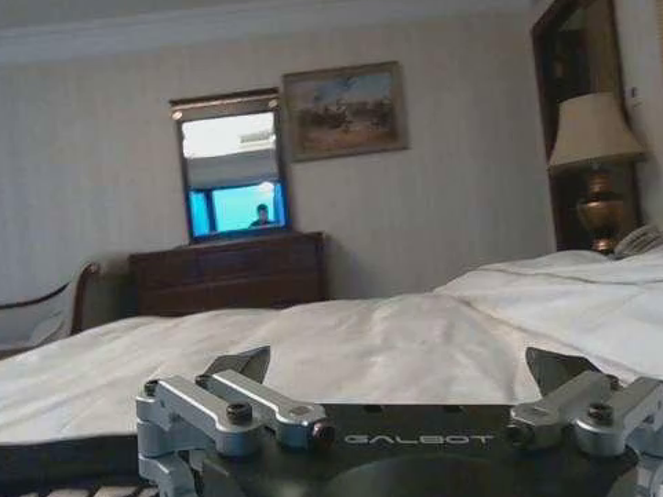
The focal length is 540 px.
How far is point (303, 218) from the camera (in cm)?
367.8
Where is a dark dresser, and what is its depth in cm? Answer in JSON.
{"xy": [277, 270], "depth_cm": 318.3}
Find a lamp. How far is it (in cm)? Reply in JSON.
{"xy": [596, 139], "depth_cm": 229.7}
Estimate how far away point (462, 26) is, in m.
3.718
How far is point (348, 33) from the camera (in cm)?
369.7
